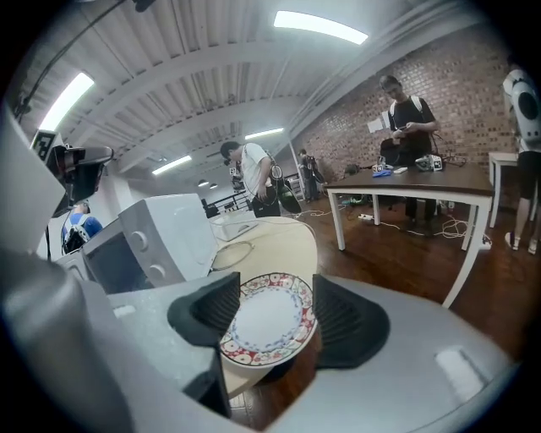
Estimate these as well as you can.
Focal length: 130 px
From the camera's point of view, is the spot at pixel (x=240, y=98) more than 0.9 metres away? yep
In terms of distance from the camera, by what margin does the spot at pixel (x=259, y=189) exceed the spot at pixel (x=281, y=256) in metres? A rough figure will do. roughly 0.9 metres
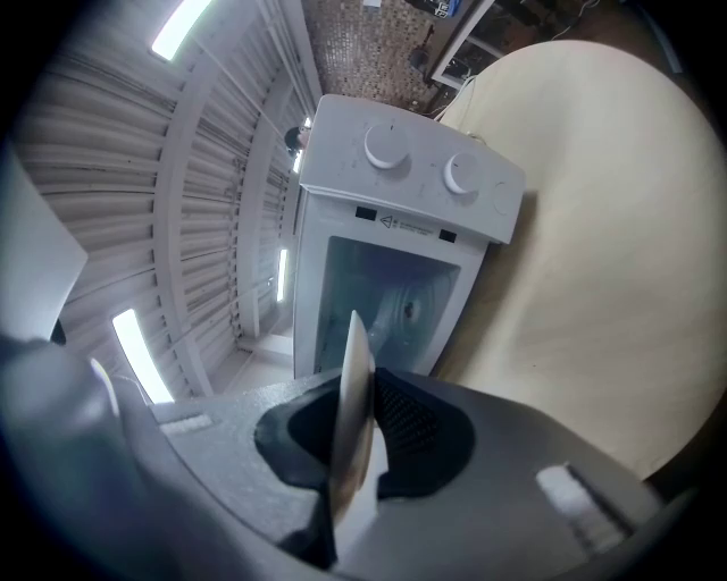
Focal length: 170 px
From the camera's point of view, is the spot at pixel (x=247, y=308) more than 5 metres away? nope
